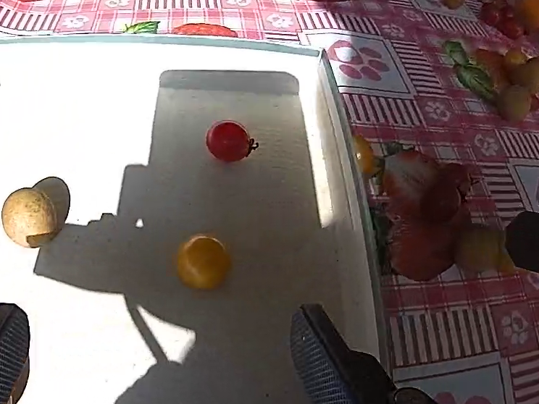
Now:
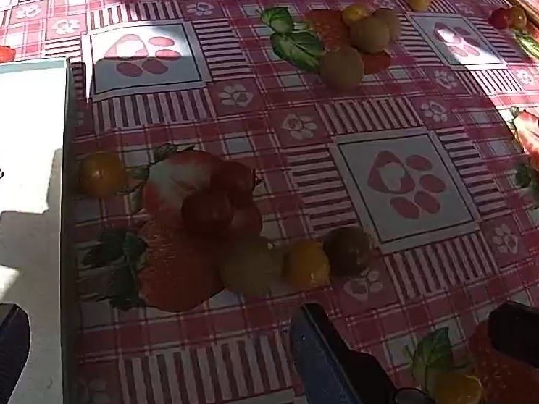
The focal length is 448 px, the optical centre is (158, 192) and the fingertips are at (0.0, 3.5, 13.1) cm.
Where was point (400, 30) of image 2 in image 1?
out of view
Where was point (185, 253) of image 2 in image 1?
[417, 233]
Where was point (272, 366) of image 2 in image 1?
[486, 332]
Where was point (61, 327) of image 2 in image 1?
[372, 290]
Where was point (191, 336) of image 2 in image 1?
[431, 302]
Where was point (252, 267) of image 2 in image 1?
[476, 252]
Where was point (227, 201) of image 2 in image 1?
[459, 197]
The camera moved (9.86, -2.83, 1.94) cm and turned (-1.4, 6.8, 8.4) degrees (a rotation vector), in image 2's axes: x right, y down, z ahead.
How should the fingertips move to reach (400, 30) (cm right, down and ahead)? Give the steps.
In image 1: out of view, so can't triangulate
Depth by eye ~ 26.8 cm
Right of the camera ~ 17.1 cm
Down from the camera ~ -11.5 cm
From the fingertips = (right, down, depth) - fingertips = (17.1, -11.5, 26.8) - (0.0, 3.5, 13.1) = (17.1, -15.0, 13.7) cm
Between the fingers? no
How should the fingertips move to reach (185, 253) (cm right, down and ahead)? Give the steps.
In image 1: (417, 233)
Lens distortion: too large to triangulate
Depth by eye ~ 19.4 cm
Right of the camera = (x - centre x) * depth / focal length = (185 - 158) * 19.4 / 448 = 1.2 cm
Down from the camera = (y - centre y) * depth / focal length = (253 - 192) * 19.4 / 448 = 2.6 cm
From the fingertips = (right, down, depth) - fingertips = (1.2, 2.6, 19.4) - (0.0, 3.5, 13.1) = (1.2, -0.9, 6.3) cm
Between the fingers? no
